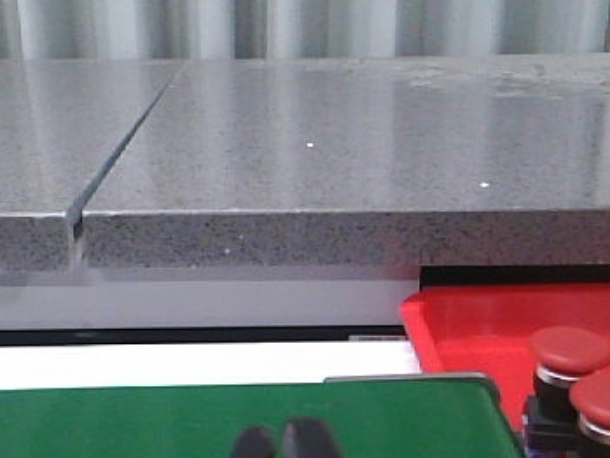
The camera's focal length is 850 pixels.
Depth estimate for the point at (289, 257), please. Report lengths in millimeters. 525 mm
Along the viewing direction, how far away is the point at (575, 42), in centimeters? 105.8 cm
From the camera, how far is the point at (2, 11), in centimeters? 105.2 cm
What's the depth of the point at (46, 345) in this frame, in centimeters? 55.9 cm
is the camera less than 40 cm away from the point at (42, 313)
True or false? false
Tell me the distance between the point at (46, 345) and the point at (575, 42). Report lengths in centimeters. 76.6 cm
